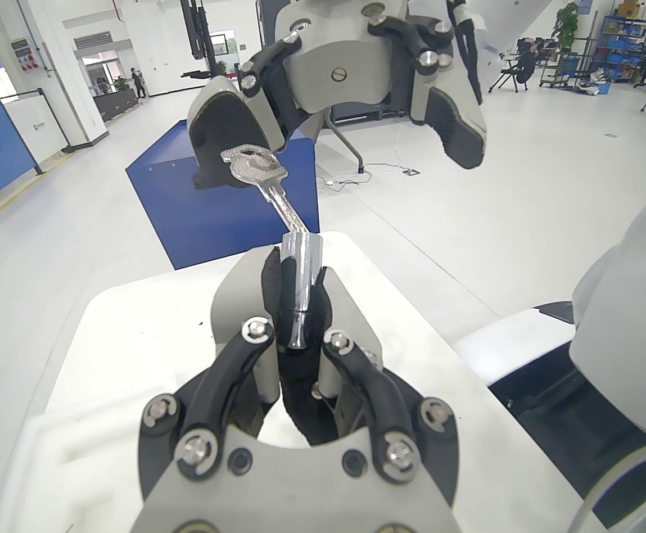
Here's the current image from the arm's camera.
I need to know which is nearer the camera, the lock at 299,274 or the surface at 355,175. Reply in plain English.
The lock at 299,274 sits closer.
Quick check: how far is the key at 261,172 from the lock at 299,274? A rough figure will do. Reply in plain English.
The distance is about 0.06 m.
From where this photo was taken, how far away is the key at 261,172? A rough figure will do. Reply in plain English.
Around 0.14 m.
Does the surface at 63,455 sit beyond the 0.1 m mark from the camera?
yes
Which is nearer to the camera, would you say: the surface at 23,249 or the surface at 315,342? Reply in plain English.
Looks like the surface at 315,342.
